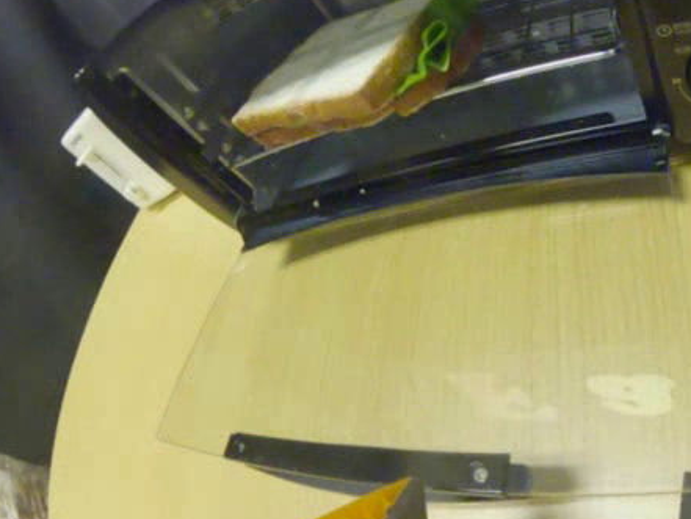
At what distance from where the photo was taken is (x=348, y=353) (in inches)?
10.99

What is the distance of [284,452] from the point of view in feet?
0.725

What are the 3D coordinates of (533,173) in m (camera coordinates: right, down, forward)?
(0.088, -0.049, 0.232)

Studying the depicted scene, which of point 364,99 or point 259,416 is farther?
point 259,416

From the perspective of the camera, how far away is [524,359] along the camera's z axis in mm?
209

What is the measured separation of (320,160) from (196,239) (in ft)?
0.677

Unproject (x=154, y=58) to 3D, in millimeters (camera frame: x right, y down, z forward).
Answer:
(-127, -131, 271)

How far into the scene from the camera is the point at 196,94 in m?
0.309

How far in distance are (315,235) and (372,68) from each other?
160 millimetres

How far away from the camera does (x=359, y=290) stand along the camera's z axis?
298mm

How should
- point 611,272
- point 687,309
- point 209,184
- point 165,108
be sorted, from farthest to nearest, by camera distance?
1. point 209,184
2. point 165,108
3. point 611,272
4. point 687,309

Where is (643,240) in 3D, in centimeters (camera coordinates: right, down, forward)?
(13.1, -1.1, 20.1)

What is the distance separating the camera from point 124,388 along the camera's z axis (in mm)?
454

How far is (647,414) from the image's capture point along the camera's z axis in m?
0.162

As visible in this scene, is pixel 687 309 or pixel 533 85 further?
pixel 533 85

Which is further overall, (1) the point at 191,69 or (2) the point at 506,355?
(1) the point at 191,69

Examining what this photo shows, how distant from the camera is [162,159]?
1.035ft

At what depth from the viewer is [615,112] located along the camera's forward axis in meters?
0.209

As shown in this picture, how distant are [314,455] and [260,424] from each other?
3.86 inches

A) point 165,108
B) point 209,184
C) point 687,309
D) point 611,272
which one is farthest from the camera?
point 209,184

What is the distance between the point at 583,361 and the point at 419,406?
0.271 feet

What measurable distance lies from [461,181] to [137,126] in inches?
8.00

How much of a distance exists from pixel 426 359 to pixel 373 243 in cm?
9.8
